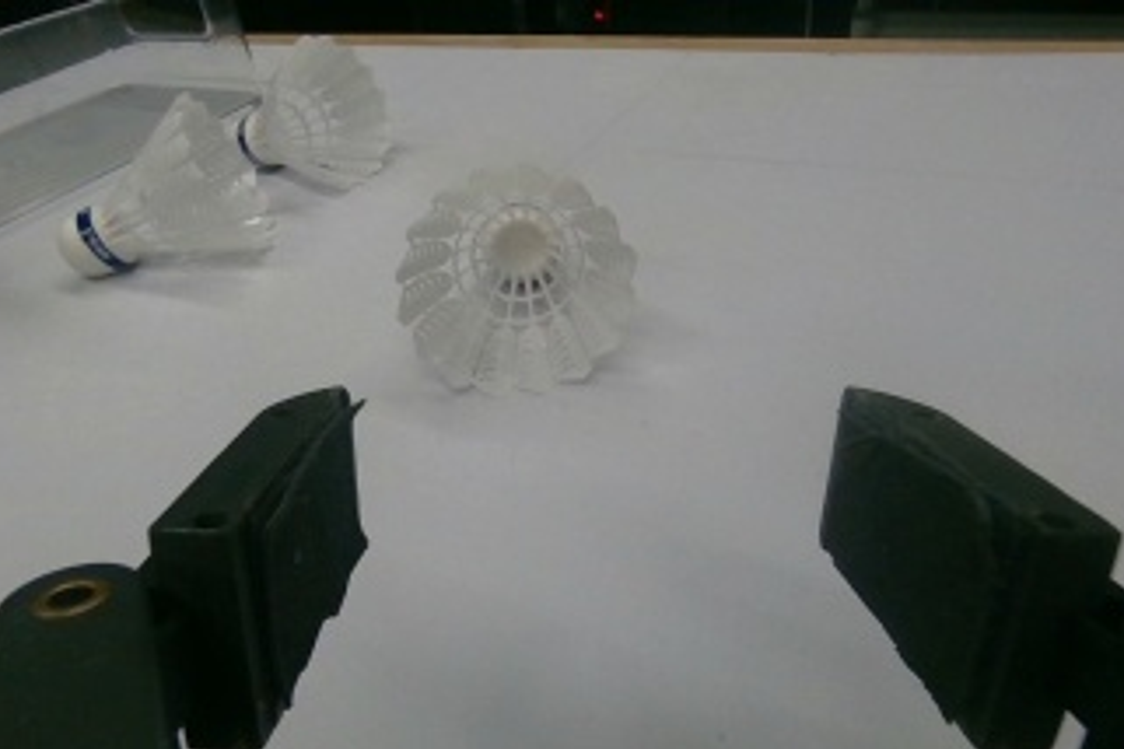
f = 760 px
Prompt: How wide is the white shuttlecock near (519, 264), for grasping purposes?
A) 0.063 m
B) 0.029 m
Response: A) 0.063 m

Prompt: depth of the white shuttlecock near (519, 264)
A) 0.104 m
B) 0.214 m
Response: B) 0.214 m

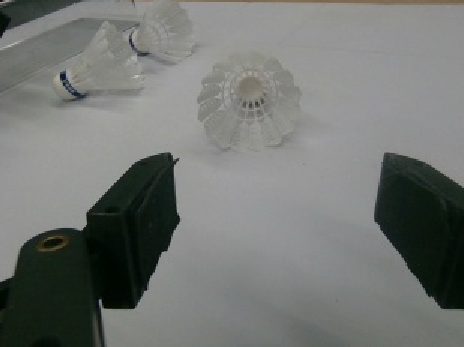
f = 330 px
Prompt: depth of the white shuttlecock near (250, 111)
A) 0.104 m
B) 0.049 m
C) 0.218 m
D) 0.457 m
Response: C) 0.218 m

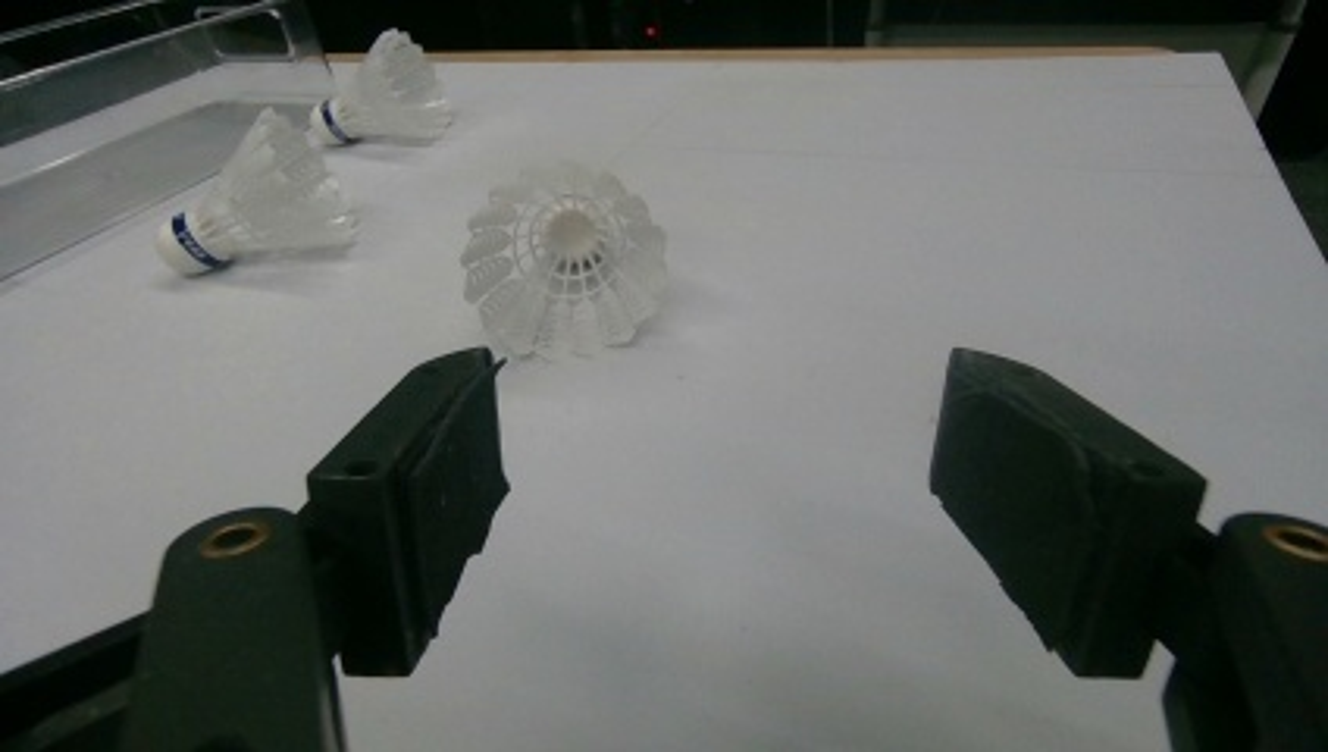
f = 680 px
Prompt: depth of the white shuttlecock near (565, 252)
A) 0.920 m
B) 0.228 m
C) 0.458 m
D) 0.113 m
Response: B) 0.228 m

